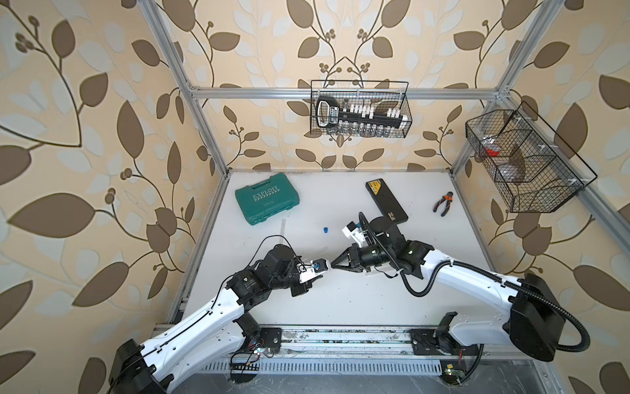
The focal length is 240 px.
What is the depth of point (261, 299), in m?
0.567
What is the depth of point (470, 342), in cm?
61.0
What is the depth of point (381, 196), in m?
1.107
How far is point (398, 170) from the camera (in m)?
1.265
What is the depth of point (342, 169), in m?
1.267
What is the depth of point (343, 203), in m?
1.098
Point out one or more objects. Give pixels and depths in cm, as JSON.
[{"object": "green plastic tool case", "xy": [259, 201], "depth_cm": 104.8}]
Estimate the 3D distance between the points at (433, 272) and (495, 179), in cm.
44.3
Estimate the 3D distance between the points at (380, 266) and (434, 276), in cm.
17.0
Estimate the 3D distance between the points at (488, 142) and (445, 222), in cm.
36.7
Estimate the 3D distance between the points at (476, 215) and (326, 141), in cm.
77.6
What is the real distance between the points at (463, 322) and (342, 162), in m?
0.830
